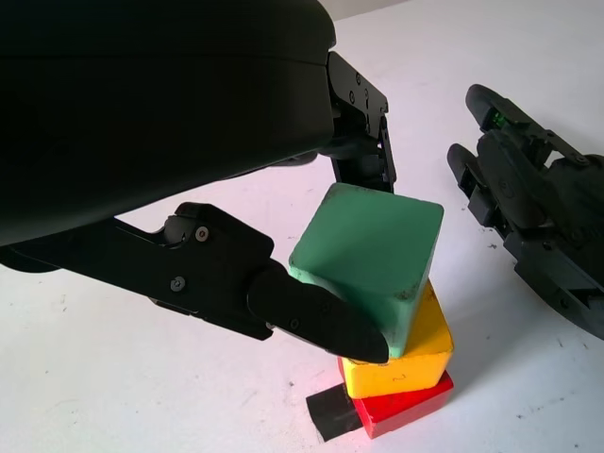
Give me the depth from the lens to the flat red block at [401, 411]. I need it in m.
From where the picture was taken, the flat red block at [401, 411] is about 0.192 m away.
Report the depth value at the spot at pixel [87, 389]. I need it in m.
The picture puts the spot at pixel [87, 389] at a depth of 0.264 m.
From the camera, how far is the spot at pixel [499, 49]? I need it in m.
From the lens, the spot at pixel [499, 49] is about 0.415 m away.
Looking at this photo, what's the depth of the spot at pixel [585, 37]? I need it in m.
From the lens, the spot at pixel [585, 37] is about 0.407 m away.
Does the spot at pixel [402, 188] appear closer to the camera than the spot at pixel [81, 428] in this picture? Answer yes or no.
no
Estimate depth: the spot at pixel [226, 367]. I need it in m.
The z-distance from the camera to the spot at pixel [226, 367] is 0.257 m.
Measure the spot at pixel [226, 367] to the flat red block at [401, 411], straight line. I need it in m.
The vector from the spot at pixel [226, 367] to the flat red block at [401, 411] has a length of 0.123 m.
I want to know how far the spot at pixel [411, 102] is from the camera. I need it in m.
The distance from the camera to the spot at pixel [411, 102] is 0.385 m.
